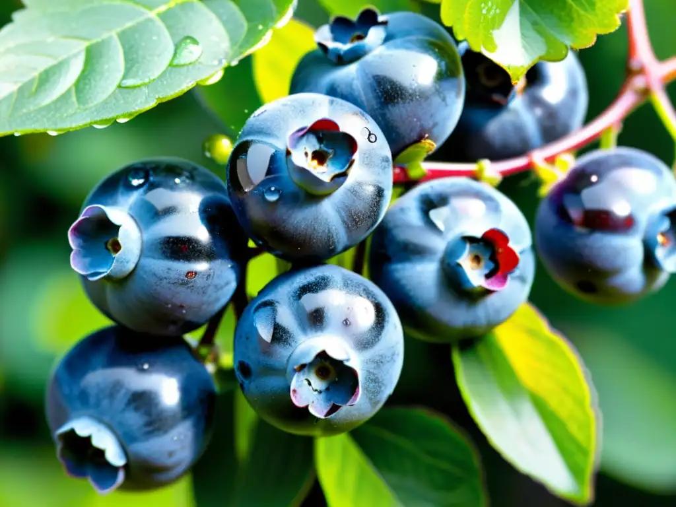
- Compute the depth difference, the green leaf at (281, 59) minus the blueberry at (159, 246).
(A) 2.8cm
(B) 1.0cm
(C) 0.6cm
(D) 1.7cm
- (A) 2.8cm
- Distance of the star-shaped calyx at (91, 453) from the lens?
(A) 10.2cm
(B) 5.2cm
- (A) 10.2cm
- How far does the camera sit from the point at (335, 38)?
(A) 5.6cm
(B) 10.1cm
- (B) 10.1cm
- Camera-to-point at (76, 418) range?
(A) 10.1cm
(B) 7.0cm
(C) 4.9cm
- (A) 10.1cm
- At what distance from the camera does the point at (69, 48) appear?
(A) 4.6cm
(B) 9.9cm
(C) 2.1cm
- (B) 9.9cm
